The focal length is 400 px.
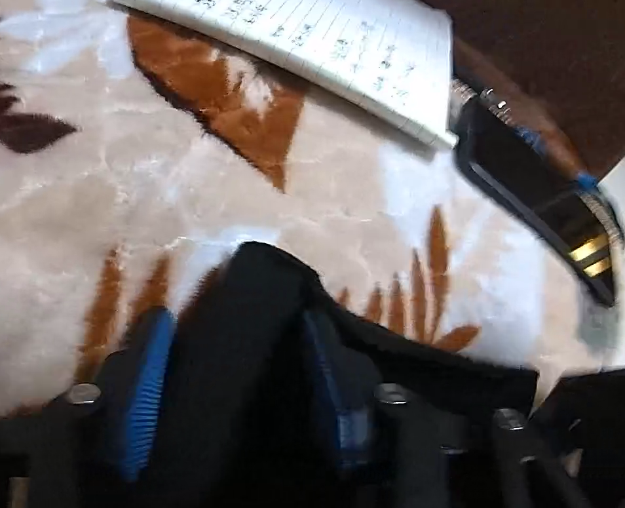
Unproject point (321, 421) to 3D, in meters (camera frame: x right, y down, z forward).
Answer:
(0.003, 0.039, 0.088)

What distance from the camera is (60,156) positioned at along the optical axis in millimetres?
111

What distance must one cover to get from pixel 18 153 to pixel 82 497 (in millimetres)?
112

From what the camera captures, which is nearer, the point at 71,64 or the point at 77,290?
the point at 77,290

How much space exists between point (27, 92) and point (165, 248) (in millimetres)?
87

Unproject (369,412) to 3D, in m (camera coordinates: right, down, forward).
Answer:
(0.013, 0.034, 0.081)

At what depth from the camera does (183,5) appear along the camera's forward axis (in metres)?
0.160

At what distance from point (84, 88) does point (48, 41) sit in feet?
0.133

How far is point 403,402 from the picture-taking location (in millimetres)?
84

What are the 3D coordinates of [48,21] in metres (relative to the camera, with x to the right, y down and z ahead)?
(-0.120, -0.109, 0.135)

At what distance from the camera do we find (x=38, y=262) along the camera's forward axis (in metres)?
0.095

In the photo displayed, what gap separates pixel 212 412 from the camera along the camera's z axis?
0.106 metres

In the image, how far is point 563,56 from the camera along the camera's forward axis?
287 mm

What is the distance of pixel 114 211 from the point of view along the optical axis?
0.111 meters

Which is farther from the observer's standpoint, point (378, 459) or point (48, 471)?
point (378, 459)

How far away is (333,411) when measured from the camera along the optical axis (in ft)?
0.271

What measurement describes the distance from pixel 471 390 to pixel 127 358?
0.120 m

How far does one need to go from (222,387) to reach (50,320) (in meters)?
0.052

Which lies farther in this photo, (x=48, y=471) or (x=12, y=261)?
(x=12, y=261)

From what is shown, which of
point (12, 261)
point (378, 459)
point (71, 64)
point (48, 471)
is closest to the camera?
point (48, 471)

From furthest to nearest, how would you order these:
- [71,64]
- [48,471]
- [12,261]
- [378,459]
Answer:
[71,64], [12,261], [378,459], [48,471]

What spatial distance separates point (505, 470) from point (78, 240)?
12.2 cm

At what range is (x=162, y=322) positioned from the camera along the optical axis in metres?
0.101
